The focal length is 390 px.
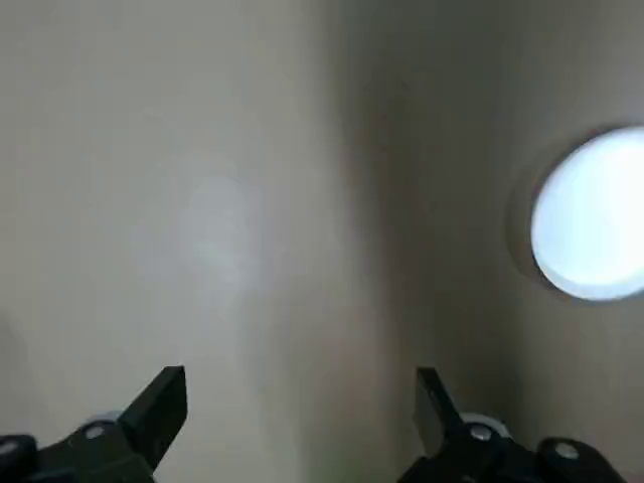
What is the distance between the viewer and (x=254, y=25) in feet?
1.293

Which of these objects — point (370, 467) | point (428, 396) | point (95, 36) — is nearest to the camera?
point (428, 396)

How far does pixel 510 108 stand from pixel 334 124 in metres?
0.191

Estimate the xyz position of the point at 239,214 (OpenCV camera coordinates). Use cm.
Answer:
(-9.6, -3.7, 44.8)

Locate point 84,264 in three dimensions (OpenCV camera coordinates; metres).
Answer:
(-0.287, 0.020, 0.463)

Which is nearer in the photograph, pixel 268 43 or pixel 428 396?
pixel 428 396

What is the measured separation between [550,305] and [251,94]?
1.428ft

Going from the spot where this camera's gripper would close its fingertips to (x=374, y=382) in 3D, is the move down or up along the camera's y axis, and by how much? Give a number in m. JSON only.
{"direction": "down", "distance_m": 0.128}

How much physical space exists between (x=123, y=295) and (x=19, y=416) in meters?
0.238

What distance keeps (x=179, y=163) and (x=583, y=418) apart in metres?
0.615

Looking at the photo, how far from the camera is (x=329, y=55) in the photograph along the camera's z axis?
0.402 m

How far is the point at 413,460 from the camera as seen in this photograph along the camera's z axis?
54.5 cm

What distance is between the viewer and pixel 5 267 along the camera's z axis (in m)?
0.464

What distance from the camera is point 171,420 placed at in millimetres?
129

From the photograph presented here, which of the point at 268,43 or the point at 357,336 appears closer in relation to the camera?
the point at 268,43

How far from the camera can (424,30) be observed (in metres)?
0.397

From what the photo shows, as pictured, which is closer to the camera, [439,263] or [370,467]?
[439,263]

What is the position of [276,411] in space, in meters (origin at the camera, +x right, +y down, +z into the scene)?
(-0.064, 0.220, 0.522)

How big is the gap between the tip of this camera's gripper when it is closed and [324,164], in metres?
0.311

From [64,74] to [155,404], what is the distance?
0.430 meters

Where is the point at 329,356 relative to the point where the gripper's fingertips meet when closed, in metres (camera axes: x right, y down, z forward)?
(0.016, 0.090, 0.344)

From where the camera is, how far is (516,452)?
95 millimetres

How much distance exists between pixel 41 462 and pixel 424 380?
0.106m

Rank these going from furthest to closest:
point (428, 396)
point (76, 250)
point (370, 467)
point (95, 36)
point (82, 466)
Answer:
point (370, 467), point (76, 250), point (95, 36), point (428, 396), point (82, 466)

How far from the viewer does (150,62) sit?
0.403 metres

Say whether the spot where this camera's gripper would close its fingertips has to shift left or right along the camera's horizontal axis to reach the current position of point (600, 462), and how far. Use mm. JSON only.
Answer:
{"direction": "right", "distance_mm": 69}

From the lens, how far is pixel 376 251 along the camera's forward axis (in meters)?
0.462
